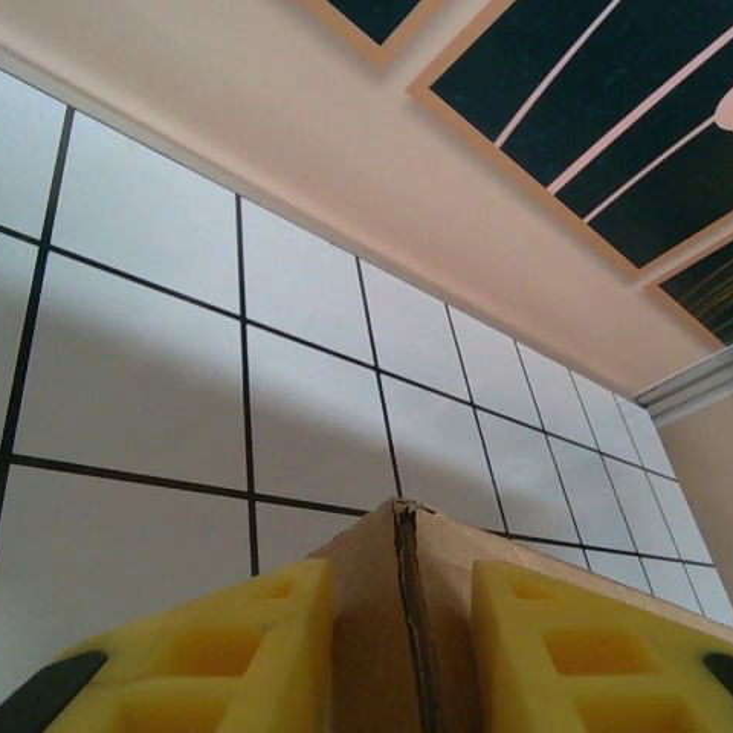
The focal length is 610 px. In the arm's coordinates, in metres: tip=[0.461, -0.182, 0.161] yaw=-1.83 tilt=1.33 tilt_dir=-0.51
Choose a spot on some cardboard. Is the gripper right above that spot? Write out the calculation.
Cardboard: pixel (405, 678)
Going straight down, the gripper lands at: (400, 589)
Offset right in the picture ≈ -0.005 m
Offset up in the picture ≈ -0.016 m
Picture right, in the arm's axes = (cos(yaw), sin(yaw)) = (cos(-1.83), sin(-1.83)) = (-0.256, -0.967)
Picture up, in the arm's axes = (-sin(yaw), cos(yaw)) = (0.967, -0.256)
Move = offset right * picture right + offset up * picture up = -0.005 * (-0.256, -0.967) + (-0.016) * (0.967, -0.256) = (-0.014, 0.009) m
Goal = tip + move = (0.461, -0.182) + (-0.014, 0.009) = (0.447, -0.173) m
Length of the move = sqrt((-0.014)^2 + 0.009^2) = 0.017 m
Lined up (within 0.02 m)? 0.017 < 0.02, so yes
